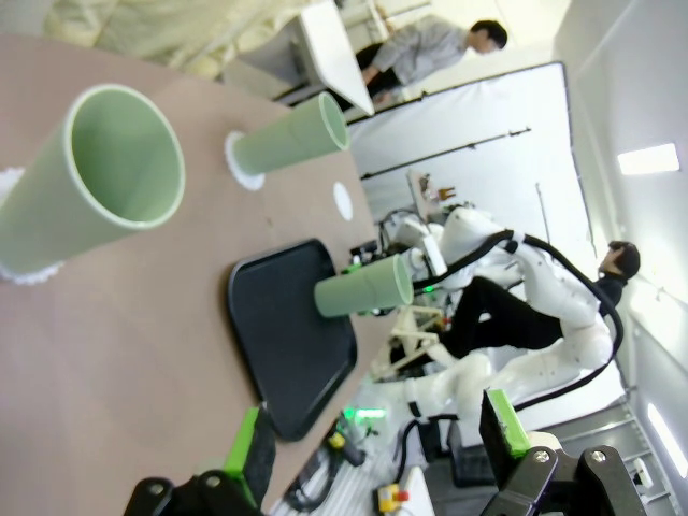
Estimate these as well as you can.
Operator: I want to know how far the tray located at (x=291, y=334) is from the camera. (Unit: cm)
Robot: 59.6
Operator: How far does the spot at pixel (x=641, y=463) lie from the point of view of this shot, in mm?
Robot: 527
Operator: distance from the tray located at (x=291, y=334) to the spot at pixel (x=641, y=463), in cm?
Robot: 71.6
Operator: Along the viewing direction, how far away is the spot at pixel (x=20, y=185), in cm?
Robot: 17.1
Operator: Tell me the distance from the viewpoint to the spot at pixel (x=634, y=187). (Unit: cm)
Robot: 265.8
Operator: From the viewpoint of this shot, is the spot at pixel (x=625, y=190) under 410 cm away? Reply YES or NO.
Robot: YES
